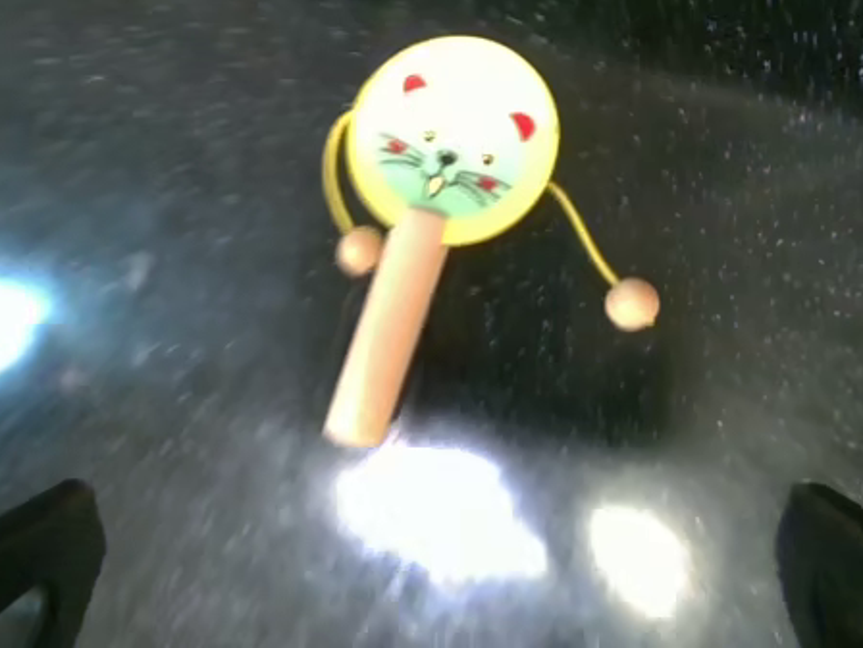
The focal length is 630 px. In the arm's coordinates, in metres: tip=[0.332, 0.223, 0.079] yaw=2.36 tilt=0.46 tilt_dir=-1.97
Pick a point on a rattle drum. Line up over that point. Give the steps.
Rattle drum: pixel (428, 224)
Spot straight below the gripper: (445, 427)
Offset right in the picture ≈ -0.003 m
Offset up in the picture ≈ 0.050 m
Picture right, in the arm's axes = (cos(yaw), sin(yaw)) = (cos(2.36), sin(2.36)) = (-0.710, 0.704)
Picture up, in the arm's axes = (-sin(yaw), cos(yaw)) = (-0.704, -0.710)
Move = offset right * picture right + offset up * picture up = -0.003 * (-0.710, 0.704) + 0.050 * (-0.704, -0.710) = (-0.033, -0.038) m
Goal = tip + move = (0.332, 0.223) + (-0.033, -0.038) = (0.299, 0.185) m
Length of the move = sqrt((-0.033)^2 + (-0.038)^2) = 0.050 m
Lined up already (within 0.02 m)? 0.050 >= 0.02, so no
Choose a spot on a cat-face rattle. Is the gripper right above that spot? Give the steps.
Cat-face rattle: pixel (438, 166)
Spot straight below the gripper: (445, 427)
Offset right in the picture ≈ -0.002 m
Offset up in the picture ≈ 0.063 m
Picture right, in the arm's axes = (cos(yaw), sin(yaw)) = (cos(2.36), sin(2.36)) = (-0.710, 0.704)
Picture up, in the arm's axes = (-sin(yaw), cos(yaw)) = (-0.704, -0.710)
Move = offset right * picture right + offset up * picture up = -0.002 * (-0.710, 0.704) + 0.063 * (-0.704, -0.710) = (-0.043, -0.046) m
Goal = tip + move = (0.332, 0.223) + (-0.043, -0.046) = (0.289, 0.177) m
Length of the move = sqrt((-0.043)^2 + (-0.046)^2) = 0.063 m
Lined up (within 0.02 m)? 0.063 >= 0.02, so no
